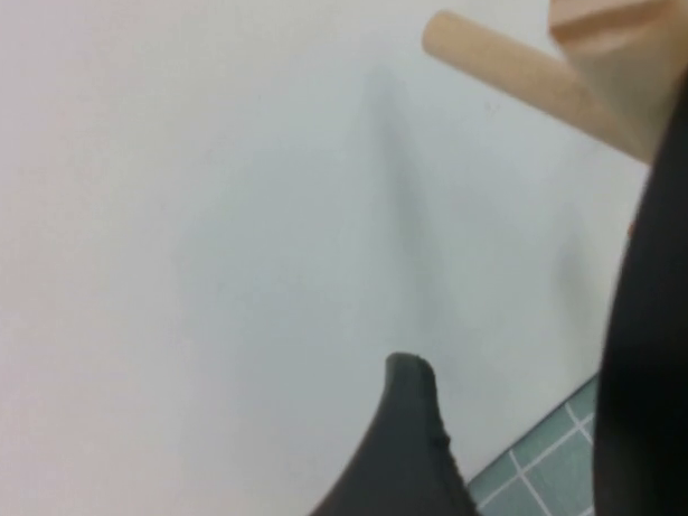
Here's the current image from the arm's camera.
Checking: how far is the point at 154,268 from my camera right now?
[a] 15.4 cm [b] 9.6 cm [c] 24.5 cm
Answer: c
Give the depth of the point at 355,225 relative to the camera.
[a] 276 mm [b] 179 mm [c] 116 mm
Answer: a
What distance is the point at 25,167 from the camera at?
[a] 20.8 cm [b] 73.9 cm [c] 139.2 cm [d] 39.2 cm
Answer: a
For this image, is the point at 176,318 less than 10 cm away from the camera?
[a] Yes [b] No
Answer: b
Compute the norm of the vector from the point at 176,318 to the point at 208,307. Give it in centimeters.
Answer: 1.3 cm.
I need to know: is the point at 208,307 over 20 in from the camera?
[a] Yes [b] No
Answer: b
